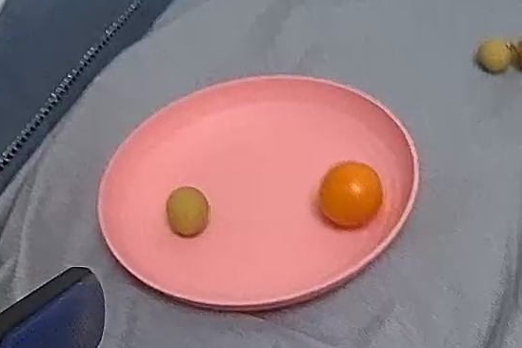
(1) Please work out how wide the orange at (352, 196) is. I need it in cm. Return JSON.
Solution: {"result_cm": 4.0}
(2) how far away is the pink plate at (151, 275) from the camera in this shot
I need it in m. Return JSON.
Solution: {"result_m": 0.400}
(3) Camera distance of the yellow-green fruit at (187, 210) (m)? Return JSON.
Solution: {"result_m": 0.427}
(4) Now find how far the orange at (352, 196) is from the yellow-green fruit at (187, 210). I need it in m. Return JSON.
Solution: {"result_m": 0.101}
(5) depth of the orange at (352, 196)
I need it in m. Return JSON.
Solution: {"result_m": 0.409}
